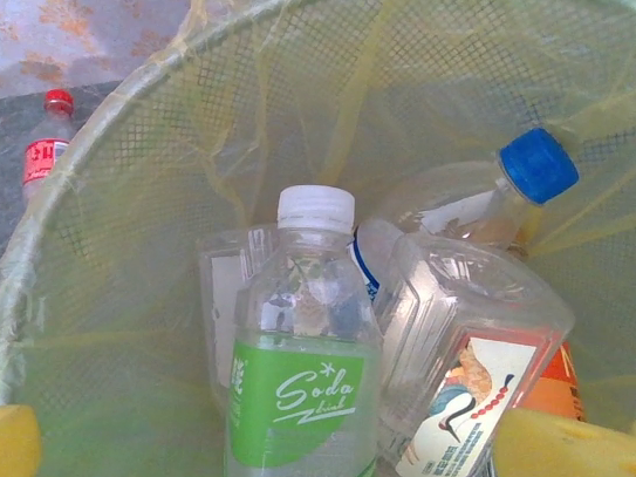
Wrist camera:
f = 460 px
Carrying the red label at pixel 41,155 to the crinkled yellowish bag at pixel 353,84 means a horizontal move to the right in the frame.
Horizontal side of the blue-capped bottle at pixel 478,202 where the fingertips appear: left
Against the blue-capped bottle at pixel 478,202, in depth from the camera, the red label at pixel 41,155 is farther.
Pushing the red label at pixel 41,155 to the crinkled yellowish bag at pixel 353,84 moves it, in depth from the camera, closer
